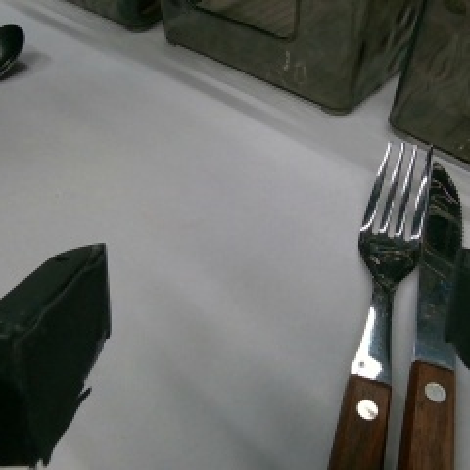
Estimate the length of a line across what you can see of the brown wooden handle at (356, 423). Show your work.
Real span ≈ 1.3 cm
Endpoints: (340, 422), (387, 427)
Span in the image = √((387 − 340)² + (427 − 422)²) = 47 px
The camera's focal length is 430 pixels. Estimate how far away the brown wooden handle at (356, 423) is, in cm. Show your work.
Distance from the camera = focal length × real span / span in the image = 430 × 1.3 / 47 = 11.9 cm
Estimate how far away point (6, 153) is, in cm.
22.5
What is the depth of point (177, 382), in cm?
14.0
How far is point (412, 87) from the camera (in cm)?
19.6
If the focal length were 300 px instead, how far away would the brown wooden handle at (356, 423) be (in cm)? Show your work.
Distance from the camera = focal length × real span / span in the image = 300 × 1.3 / 47 = 8.3 cm
